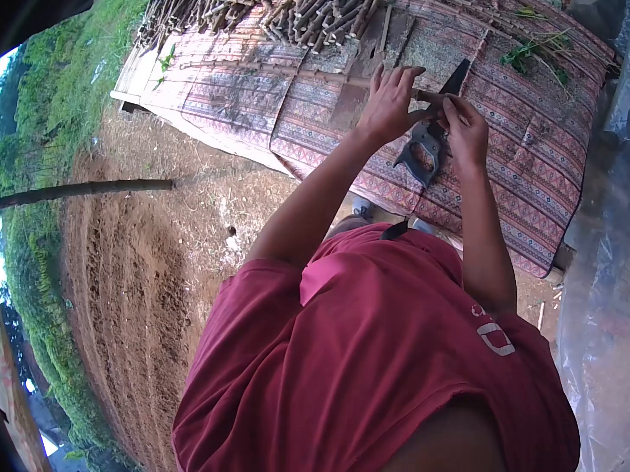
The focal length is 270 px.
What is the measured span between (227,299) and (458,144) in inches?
15.44

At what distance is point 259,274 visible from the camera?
310mm

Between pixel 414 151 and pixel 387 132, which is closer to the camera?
pixel 387 132

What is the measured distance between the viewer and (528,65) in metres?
0.420

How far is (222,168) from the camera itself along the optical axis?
1.684 metres

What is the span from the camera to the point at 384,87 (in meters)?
0.365

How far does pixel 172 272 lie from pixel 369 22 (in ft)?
7.046

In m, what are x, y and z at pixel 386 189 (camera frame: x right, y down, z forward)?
(0.176, -0.117, 0.640)

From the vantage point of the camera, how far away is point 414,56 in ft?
1.783

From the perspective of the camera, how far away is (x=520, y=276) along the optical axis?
3.544 ft

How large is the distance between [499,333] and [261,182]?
59.85 inches

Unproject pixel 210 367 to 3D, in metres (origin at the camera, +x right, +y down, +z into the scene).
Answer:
(-0.101, 0.117, 0.209)

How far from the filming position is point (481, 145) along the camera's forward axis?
0.332 metres

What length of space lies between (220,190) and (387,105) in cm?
155.4

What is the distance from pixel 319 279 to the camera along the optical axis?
0.448 m

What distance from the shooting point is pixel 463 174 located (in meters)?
0.359

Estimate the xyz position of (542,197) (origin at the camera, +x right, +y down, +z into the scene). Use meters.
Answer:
(0.567, -0.105, 0.478)

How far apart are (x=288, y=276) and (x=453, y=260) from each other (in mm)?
321

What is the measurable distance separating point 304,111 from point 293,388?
0.695 meters
